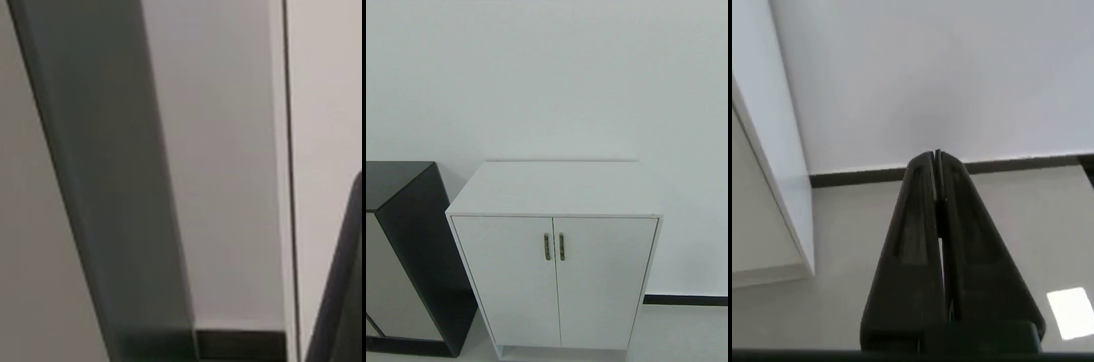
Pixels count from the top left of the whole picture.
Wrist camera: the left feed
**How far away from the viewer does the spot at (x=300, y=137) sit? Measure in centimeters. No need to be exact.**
56 centimeters from the camera.

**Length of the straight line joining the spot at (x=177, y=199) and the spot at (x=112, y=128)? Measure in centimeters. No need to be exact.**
About 26 centimeters.

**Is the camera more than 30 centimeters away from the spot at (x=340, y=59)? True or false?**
True

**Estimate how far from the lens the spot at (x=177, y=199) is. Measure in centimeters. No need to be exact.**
Roughly 96 centimeters from the viewpoint.

